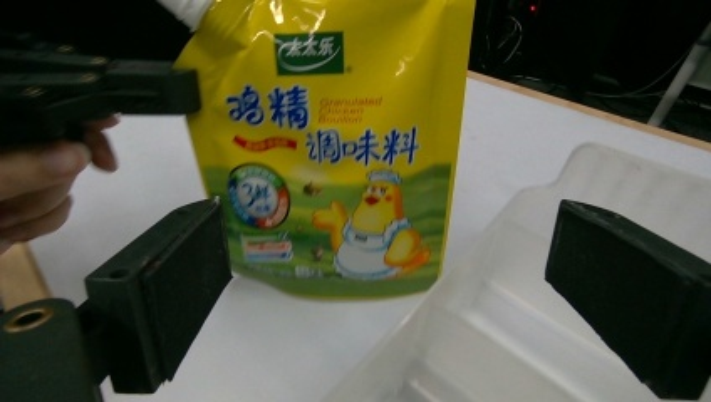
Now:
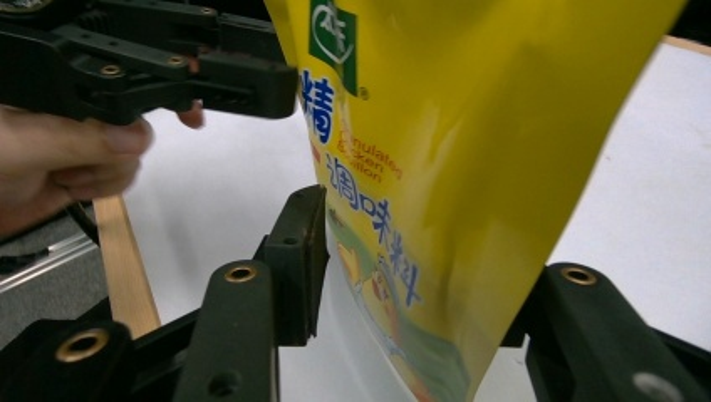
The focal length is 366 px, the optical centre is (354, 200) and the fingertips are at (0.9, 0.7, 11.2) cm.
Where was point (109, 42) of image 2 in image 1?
[21, 78]
